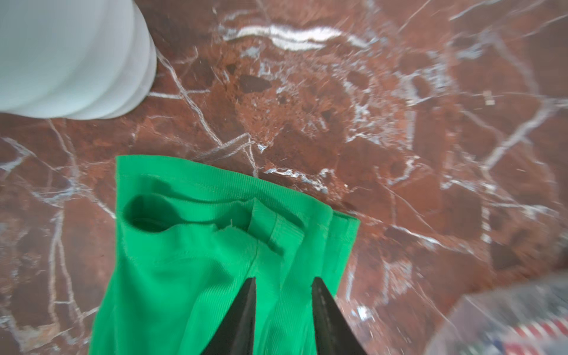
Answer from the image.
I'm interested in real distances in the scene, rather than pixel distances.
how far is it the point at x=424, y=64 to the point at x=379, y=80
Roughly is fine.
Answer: Around 4 centimeters.
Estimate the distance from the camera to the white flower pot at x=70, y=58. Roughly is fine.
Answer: Around 10 centimeters.
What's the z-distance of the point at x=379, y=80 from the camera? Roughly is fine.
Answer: Around 17 centimeters.
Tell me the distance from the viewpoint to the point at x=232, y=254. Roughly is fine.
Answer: Around 13 centimeters.
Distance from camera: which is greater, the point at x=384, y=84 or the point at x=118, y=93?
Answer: The point at x=384, y=84.
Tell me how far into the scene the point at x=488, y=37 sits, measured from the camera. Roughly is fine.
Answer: Around 17 centimeters.
